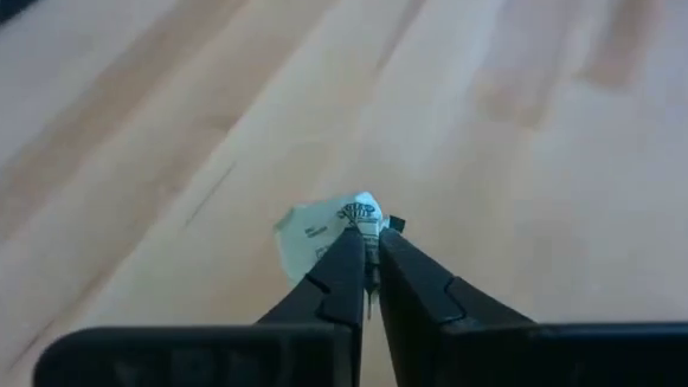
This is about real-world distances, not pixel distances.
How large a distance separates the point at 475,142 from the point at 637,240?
0.08m

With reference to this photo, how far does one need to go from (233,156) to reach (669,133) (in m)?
0.22

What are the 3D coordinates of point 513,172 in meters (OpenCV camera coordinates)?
(0.077, -0.010, 0.176)

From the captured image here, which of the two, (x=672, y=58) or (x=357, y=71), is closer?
(x=357, y=71)

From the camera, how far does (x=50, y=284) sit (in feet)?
0.45

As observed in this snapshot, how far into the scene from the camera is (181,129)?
17.3 centimetres

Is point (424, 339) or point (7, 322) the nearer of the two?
point (424, 339)

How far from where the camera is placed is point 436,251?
155mm

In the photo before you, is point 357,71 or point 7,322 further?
point 357,71

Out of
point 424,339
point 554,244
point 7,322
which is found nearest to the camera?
point 424,339

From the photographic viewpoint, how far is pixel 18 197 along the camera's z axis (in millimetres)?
152

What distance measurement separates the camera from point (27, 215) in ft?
0.49

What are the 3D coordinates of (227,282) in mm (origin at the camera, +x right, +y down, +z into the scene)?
(-43, 33, 143)

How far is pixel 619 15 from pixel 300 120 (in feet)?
0.70

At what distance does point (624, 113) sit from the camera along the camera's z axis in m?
0.20

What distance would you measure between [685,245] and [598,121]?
0.07 metres

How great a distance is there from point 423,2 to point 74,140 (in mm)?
199

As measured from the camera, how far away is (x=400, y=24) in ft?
0.71

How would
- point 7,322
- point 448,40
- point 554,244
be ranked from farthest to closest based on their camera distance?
point 448,40, point 554,244, point 7,322

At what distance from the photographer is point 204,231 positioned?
0.15 metres

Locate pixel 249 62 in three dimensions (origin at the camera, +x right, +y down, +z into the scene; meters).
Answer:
(-0.048, -0.067, 0.195)

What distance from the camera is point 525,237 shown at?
0.16m

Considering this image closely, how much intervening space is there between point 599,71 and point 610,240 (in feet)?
0.34
